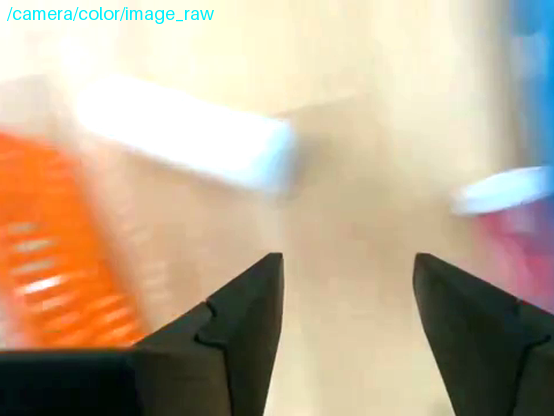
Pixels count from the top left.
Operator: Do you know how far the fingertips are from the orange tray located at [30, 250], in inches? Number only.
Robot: 4.5
